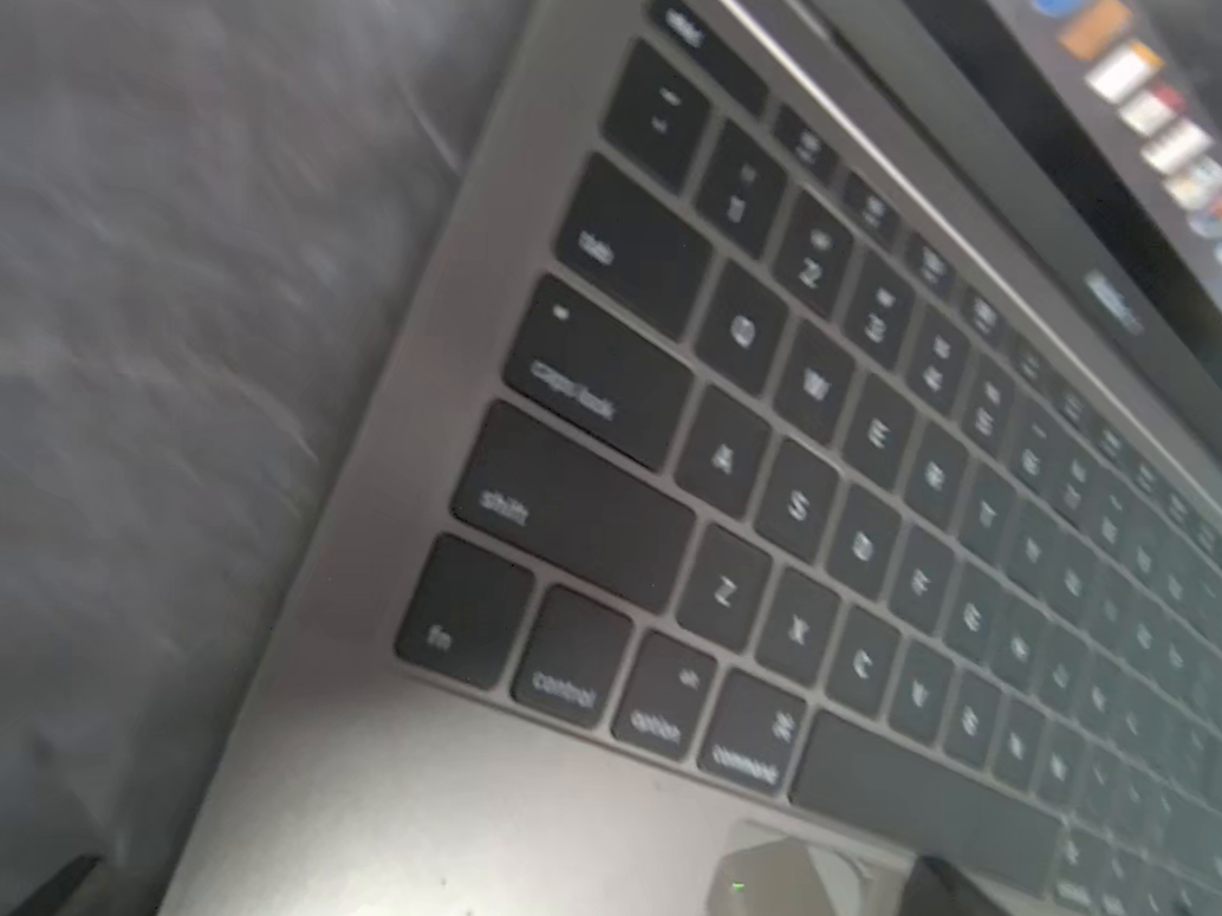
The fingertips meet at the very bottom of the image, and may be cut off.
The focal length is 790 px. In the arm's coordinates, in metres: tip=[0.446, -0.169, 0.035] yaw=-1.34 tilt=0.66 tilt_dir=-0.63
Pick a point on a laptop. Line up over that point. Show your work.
Laptop: at (1027, 208)
Where the gripper would land: (436, 837)
Offset right in the picture ≈ 0.133 m
Offset up in the picture ≈ 0.094 m
Picture right, in the arm's axes = (cos(yaw), sin(yaw)) = (cos(-1.34), sin(-1.34)) = (0.229, -0.973)
Picture up, in the arm's axes = (-sin(yaw), cos(yaw)) = (0.973, 0.229)
Move = offset right · picture right + offset up · picture up = 0.133 · (0.229, -0.973) + 0.094 · (0.973, 0.229) = (0.122, -0.108) m
New position = tip + move = (0.446, -0.169) + (0.122, -0.108) = (0.568, -0.277) m
Distance to move = √(0.122² + (-0.108)²) = 0.163 m
Lined up before the move (within 0.02 m)? 0.163 ≥ 0.02, so no
